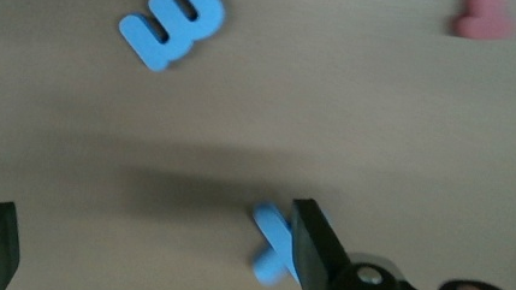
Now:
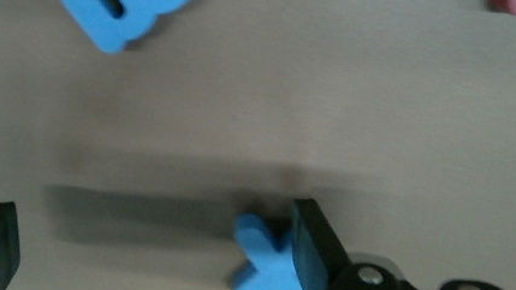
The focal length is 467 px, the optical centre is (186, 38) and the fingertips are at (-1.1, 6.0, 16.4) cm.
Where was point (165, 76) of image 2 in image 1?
[198, 89]
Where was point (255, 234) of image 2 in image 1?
[271, 218]
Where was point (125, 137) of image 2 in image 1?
[164, 138]
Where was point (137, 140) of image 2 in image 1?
[174, 140]
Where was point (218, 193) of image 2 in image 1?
[240, 185]
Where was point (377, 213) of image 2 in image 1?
[370, 203]
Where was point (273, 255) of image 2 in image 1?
[287, 238]
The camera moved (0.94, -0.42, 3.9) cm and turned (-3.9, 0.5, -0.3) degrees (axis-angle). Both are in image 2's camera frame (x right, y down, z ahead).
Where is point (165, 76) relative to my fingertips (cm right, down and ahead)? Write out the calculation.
In image 1: (198, 89)
Lens distortion: small
Corrected for the turn = (198, 89) rotated by (3.9, -0.5, 0.3) degrees = (194, 57)
Parallax in x = 194 − 165 = 29 px
Pixels from centre = 194 − 186 = 8 px
Depth = (focal length × move right − pixels from centre × move ahead) ÷ parallax = (467 × 0.94 − 8 × 3.9) ÷ 29 = (438.98 − 31.2) ÷ 29 = 407.78 ÷ 29 = 14.1 cm
Right of the camera = (x − centre x) × depth ÷ focal length = (165 − 186) × 14.1 ÷ 467 = -0.6 cm
Down from the camera = (y − centre y) × depth ÷ focal length = (76 − 38) × 14.1 ÷ 467 = 1.1 cm
From the fingertips = (right, down, depth) − fingertips = (-0.6, 1.1, 14.1) − (-1.1, 6.0, 16.4) = (0.5, -4.9, -2.3) cm
Would closing now pinch that exact spot? no
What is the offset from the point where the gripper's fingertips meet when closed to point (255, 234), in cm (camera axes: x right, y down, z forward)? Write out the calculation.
In image 1: (271, 218)
Lens distortion: small
Corrected for the turn = (271, 218) rotated by (3.9, -0.5, 0.3) degrees = (264, 183)
Parallax in y = 183 − 234 = -51 px
Pixels from centre = 183 − 38 = 145 px
Depth = (focal length × move down − pixels from centre × move ahead) ÷ parallax = (467 × (-0.42) − 145 × 3.9) ÷ (-51) = (-196.14 − 565.5) ÷ (-51) = -761.64 ÷ (-51) = 14.9 cm
Right of the camera = (x − centre x) × depth ÷ focal length = (255 − 186) × 14.9 ÷ 467 = 2.2 cm
Down from the camera = (y − centre y) × depth ÷ focal length = (234 − 38) × 14.9 ÷ 467 = 6.3 cm
From the fingertips = (right, down, depth) − fingertips = (2.2, 6.3, 14.9) − (-1.1, 6.0, 16.4) = (3.3, 0.3, -1.5) cm
Would closing now pinch that exact spot? maybe
